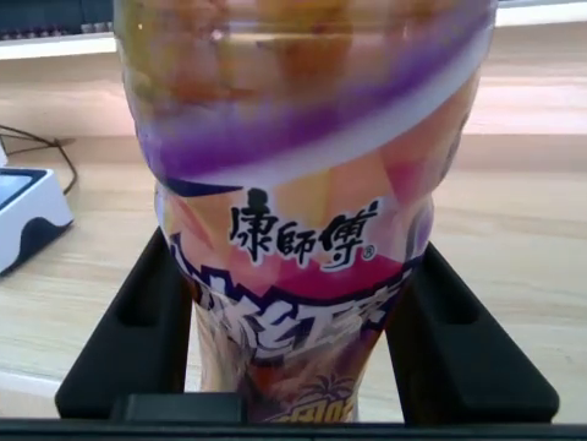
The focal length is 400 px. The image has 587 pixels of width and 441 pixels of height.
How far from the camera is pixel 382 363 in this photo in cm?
27.0

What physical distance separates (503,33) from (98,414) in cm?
60.2

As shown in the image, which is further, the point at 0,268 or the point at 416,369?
the point at 0,268

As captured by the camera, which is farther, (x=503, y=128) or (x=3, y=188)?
(x=503, y=128)

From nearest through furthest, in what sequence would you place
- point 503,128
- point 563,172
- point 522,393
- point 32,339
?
point 522,393 < point 32,339 < point 563,172 < point 503,128

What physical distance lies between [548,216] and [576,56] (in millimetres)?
249

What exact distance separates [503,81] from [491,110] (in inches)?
1.56

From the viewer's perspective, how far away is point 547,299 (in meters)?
0.318

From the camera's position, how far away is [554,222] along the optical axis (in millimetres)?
400

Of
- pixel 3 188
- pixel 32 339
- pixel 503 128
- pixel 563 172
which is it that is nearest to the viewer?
pixel 32 339

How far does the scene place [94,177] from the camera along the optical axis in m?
0.548

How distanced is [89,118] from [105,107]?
44 mm

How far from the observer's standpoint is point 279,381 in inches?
3.65

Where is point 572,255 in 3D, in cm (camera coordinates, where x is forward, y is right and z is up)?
(36.0, 23.2, -2.9)

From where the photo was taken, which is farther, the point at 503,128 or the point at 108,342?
the point at 503,128

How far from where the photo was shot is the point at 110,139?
2.241ft

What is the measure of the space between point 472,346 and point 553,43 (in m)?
0.575

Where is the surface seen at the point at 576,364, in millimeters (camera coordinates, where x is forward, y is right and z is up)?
(272, 178, -91)

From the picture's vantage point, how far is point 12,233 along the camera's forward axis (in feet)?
1.161

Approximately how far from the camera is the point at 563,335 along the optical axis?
0.958ft

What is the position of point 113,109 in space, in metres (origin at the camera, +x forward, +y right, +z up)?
(0.684, -0.318, 0.195)

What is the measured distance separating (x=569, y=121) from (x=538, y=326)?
0.388m

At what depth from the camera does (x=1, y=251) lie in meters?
0.343
